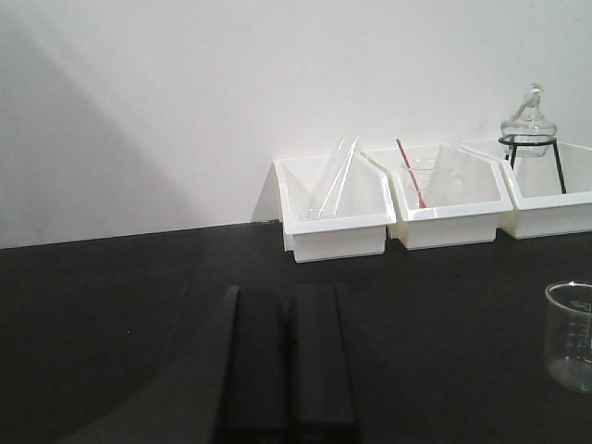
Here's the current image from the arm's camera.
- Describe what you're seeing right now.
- I see a black surface with a row of white bins holding clear items and a thin red rod, a clear vessel on a dark stand, a clear cup-like container on the right, and a white wall behind.
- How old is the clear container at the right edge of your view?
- I can't tell its age from a photo.
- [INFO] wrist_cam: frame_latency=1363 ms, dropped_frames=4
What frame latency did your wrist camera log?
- The logged frame latency was 1363 ms.
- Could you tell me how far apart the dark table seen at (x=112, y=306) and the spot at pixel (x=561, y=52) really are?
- approximately 84.4cm
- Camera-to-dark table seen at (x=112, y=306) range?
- approximately 58.7cm
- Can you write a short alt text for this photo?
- White bins and clear containers on a black tabletop against a plain white wall.
